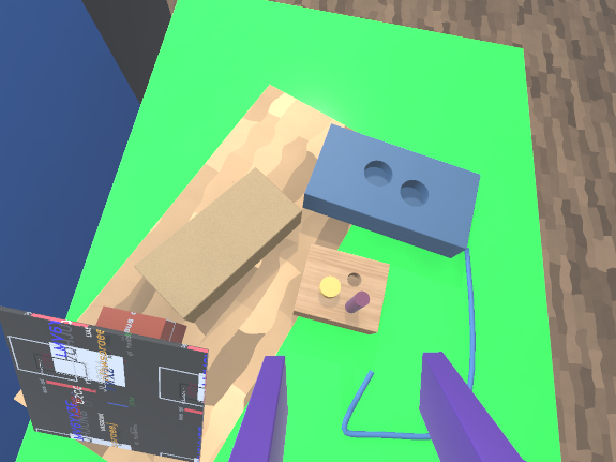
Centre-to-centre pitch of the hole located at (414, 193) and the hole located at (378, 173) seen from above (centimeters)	5.2
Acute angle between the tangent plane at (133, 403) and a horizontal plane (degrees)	47
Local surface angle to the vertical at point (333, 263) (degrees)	90
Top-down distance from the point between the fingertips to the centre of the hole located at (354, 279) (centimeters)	10.8
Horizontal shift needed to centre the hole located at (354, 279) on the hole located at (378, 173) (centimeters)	14.2
